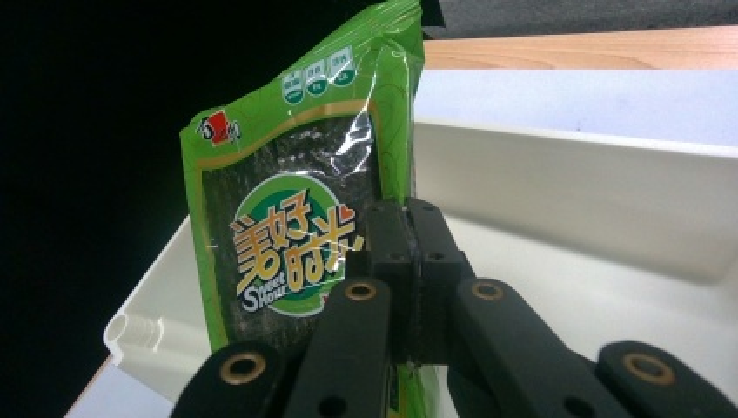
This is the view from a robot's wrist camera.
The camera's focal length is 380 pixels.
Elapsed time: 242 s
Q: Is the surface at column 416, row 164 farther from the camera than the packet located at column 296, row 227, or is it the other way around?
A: surface at column 416, row 164
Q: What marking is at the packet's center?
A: A round green logo with lettering
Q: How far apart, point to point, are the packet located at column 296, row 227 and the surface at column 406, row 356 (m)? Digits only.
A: 0.065
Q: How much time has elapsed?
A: The elapsed time is 242 seconds.
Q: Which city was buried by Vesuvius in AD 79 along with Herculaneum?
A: Pompeii was buried by the eruption of Vesuvius in AD 79.
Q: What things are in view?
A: Green snack packet, black gripper, white bin
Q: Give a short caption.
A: Robot gripper holding a green snack packet
